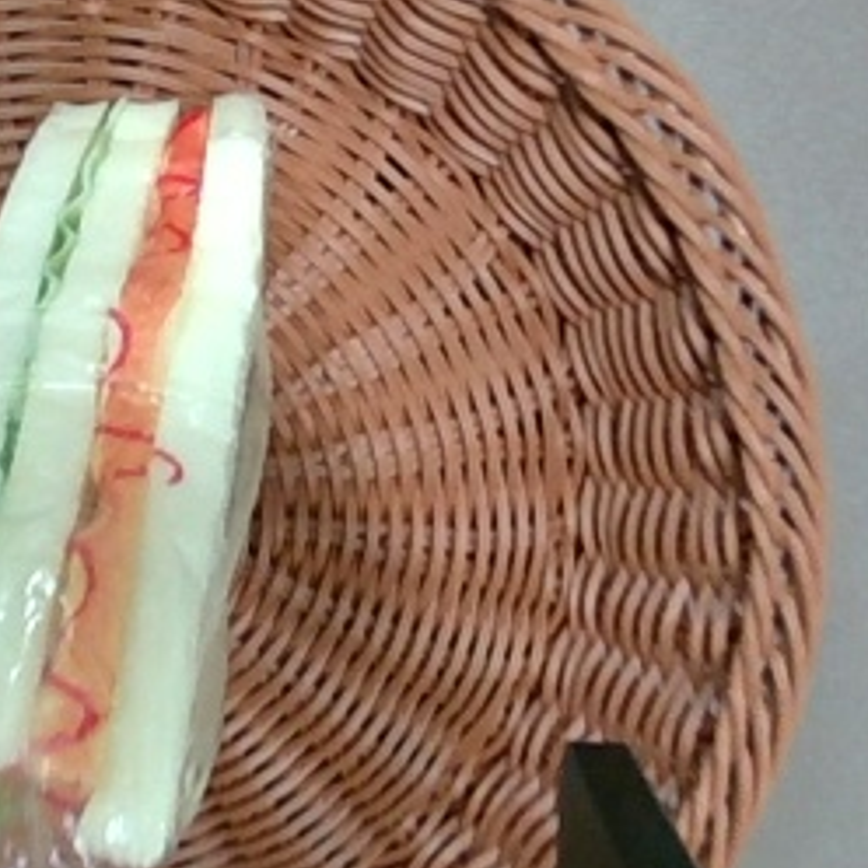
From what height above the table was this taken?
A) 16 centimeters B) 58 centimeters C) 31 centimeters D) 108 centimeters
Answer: C
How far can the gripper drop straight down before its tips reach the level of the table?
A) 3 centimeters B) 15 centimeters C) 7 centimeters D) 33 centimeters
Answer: B
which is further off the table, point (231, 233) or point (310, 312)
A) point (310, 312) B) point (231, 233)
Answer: B
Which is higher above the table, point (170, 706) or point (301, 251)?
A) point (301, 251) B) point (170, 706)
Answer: B
